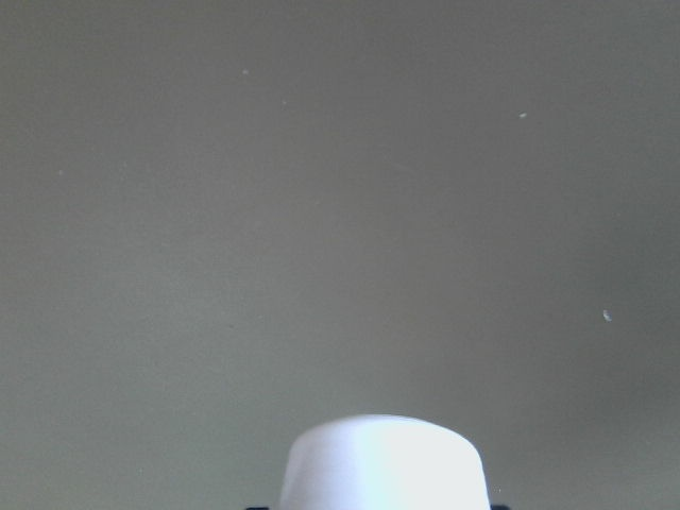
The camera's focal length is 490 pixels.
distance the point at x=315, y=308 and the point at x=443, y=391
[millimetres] ~136 millimetres.
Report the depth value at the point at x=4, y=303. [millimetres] ~291 millimetres.
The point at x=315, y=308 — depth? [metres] ~0.299 metres.
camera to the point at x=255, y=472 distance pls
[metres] ~0.467 metres.
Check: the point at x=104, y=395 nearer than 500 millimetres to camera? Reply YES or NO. YES.
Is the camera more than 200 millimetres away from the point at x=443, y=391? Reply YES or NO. YES.
